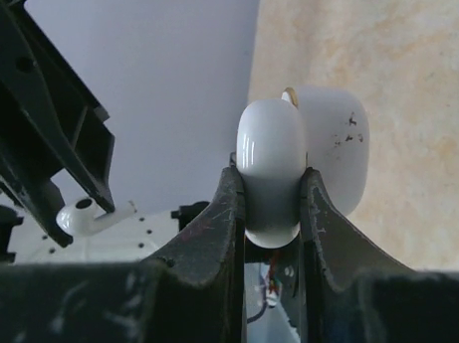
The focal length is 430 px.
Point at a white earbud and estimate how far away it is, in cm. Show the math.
Position in the image: (78, 222)
Edges: (88, 198), (103, 229)
Size in pixels = √((103 - 88)² + (229 - 198)²) = 34 px
True size ≈ 1.5 cm
Distance = focal length · true size / size in pixels = 430 · 1.5 / 34 = 19.0 cm
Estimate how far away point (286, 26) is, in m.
0.68
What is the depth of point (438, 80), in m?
0.35
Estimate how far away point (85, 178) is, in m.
0.18
